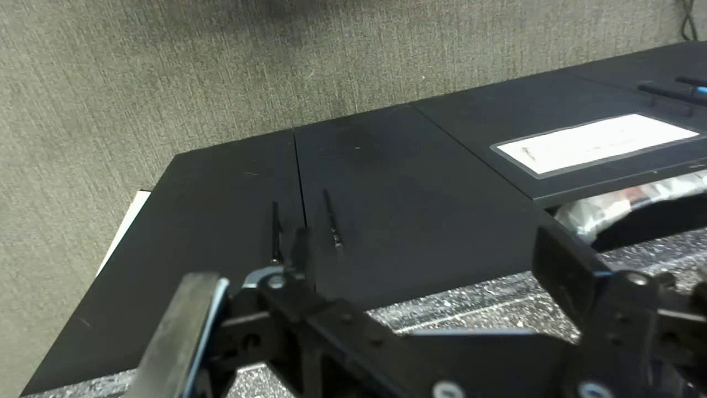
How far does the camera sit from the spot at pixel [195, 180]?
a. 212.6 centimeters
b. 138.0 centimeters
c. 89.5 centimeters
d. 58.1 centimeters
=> c
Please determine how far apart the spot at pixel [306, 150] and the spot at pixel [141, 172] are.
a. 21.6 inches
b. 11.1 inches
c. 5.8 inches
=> a
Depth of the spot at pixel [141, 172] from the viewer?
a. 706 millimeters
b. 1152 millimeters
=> b
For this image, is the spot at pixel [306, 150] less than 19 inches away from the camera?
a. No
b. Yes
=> a
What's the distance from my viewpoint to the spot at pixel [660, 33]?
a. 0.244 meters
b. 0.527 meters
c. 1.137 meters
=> c
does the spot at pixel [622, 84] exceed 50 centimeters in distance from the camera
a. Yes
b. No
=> a
